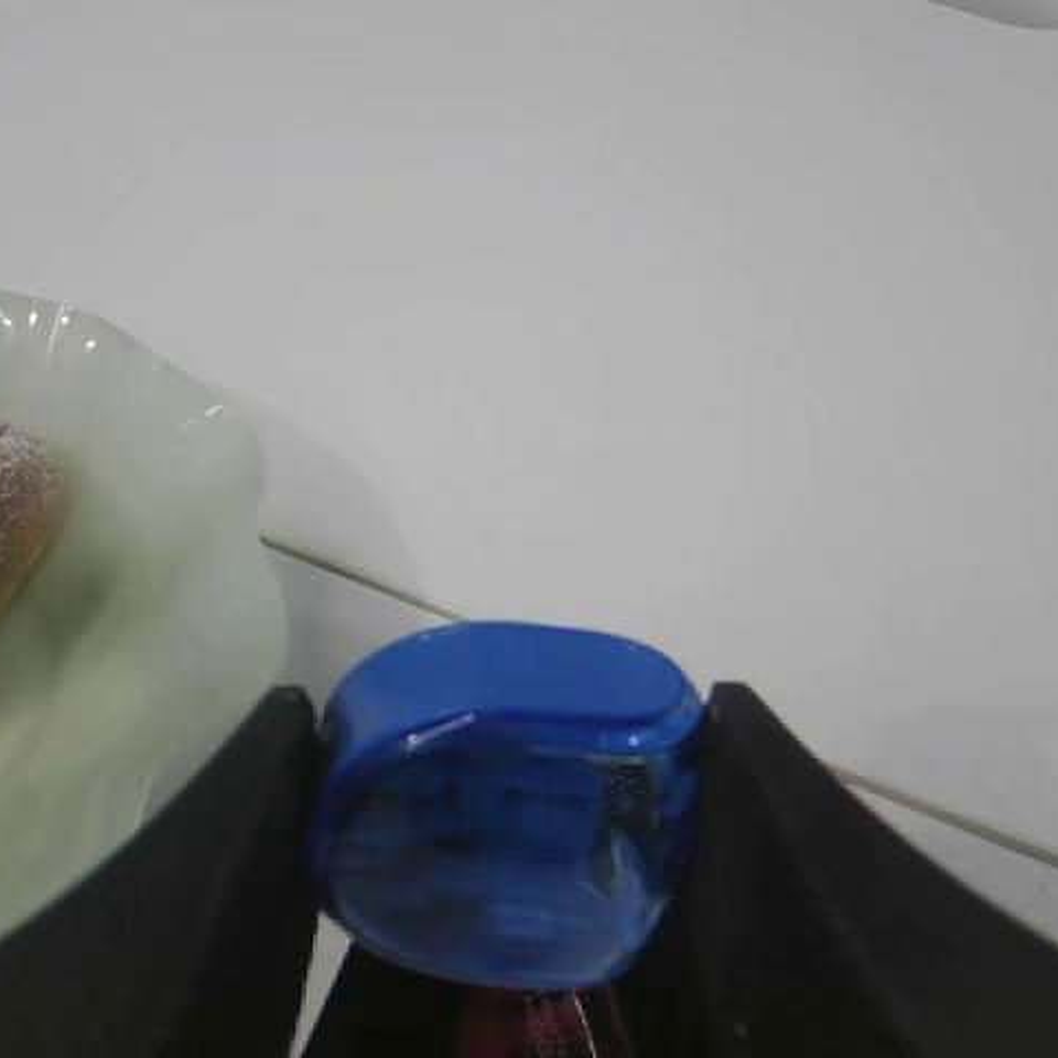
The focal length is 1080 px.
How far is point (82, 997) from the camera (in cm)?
6.6
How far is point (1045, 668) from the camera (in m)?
0.36
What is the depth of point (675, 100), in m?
0.56
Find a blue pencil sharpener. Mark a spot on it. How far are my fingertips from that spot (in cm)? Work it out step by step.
Where the fingertips would meet: at (499, 714), depth ≈ 12.1 cm
Blue pencil sharpener: at (501, 838), depth ≈ 11.0 cm
Forward = object depth − fingertip depth = 11.0 − 12.1 = -1.1 cm
Right of the fingertips ≈ 0.0 cm
Down from the fingertips ≈ 1.0 cm
Total distance = √(forward² + right² + down²) = √((-1.1)² + 0.0² + 1.0²) = 1.5 cm
